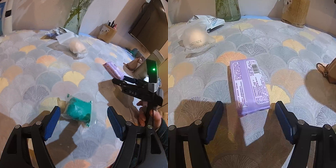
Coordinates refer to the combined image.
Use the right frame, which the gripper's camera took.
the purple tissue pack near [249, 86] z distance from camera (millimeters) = 118
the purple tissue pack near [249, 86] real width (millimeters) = 39
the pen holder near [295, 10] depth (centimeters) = 23.1
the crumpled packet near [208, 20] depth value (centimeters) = 22.1
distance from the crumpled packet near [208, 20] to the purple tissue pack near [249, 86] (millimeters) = 229
